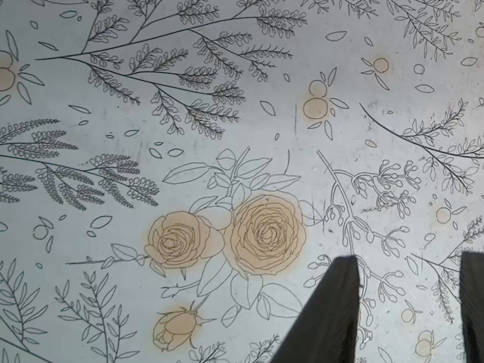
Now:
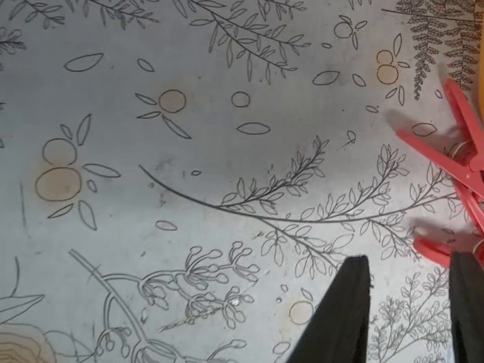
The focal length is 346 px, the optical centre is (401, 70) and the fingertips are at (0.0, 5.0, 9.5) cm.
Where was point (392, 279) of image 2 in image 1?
out of view
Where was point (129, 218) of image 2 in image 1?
[351, 136]
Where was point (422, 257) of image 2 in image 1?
out of view
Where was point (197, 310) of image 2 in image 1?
[383, 202]
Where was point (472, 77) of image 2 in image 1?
out of view
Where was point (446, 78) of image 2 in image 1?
out of view
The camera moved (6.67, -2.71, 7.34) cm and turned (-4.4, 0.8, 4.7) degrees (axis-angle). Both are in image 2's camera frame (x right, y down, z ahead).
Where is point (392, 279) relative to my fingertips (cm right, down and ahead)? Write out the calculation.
Match in image 1: out of view, so can't triangulate
Depth by eye ≈ 14.1 cm
Right of the camera ≈ -0.4 cm
Down from the camera ≈ 8.0 cm
Offset = (right, down, depth) - fingertips = (-0.4, 8.0, 14.1) - (0.0, 5.0, 9.5) = (-0.4, 3.0, 4.6) cm
Between the fingers? no
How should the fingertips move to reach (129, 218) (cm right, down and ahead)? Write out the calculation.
Match in image 1: (351, 136)
Lens distortion: small
Corrected for the turn = (351, 136) rotated by (4.4, -0.8, -4.7) degrees = (351, 113)
Parallax in x = 351 - 129 = 222 px
Pixels from centre = 351 - 401 = -50 px
Depth = (focal length × move right - pixels from centre × move ahead) / parallax = (346 × 6.67 - (-50) × 7.34) / 222 = (2307.82 - (-367)) / 222 = 2674.82 / 222 = 12.0 cm
Right of the camera ≈ -9.5 cm
Down from the camera ≈ 4.9 cm
Offset = (right, down, depth) - fingertips = (-9.5, 4.9, 12.0) - (0.0, 5.0, 9.5) = (-9.5, -0.1, 2.5) cm
Between the fingers? no
